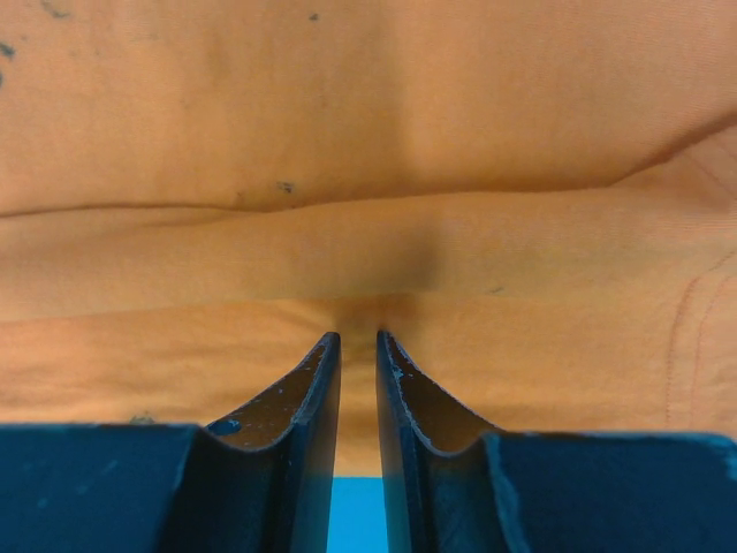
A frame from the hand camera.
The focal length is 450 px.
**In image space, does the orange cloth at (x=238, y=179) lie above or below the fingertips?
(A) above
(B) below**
(A) above

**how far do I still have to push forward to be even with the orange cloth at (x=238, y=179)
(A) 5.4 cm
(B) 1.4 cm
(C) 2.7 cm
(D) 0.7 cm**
(C) 2.7 cm

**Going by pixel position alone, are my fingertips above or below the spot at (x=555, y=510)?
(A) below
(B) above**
(B) above

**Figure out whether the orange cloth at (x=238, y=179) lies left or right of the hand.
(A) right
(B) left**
(B) left

